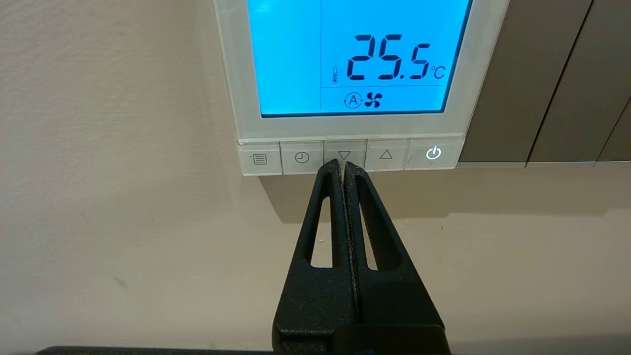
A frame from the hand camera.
Work out how far the spot at (581,317) is from the camera's viewpoint. Use a full sentence.
In this image, the depth of the spot at (581,317) is roughly 24.3 centimeters.
From the camera, how far is the spot at (244,257)? Use a full sentence.
From the lens, the spot at (244,257) is about 18.4 centimeters away.
What distance separates the lit power key at pixel (433,153) from the camera? Use a full sentence.
In camera coordinates, the lit power key at pixel (433,153) has a depth of 12.4 centimeters.
Work out how far the spot at (217,69) is from the lit power key at pixel (433,153). Use a full sentence.
The distance separating the spot at (217,69) and the lit power key at pixel (433,153) is roughly 8.8 centimeters.
Which is closest to the camera between the spot at (195,301) and the spot at (490,69)? Use a full sentence.
Of the spot at (195,301) and the spot at (490,69), the lower depth value goes to the spot at (490,69).
Which one is deeper in the image, the spot at (202,219) or the spot at (364,145)? Use a full sentence.
Between the spot at (202,219) and the spot at (364,145), the one that lies farther from the camera is the spot at (202,219).
Can you tell if the spot at (217,69) is more than 18 centimeters away from the camera?
no
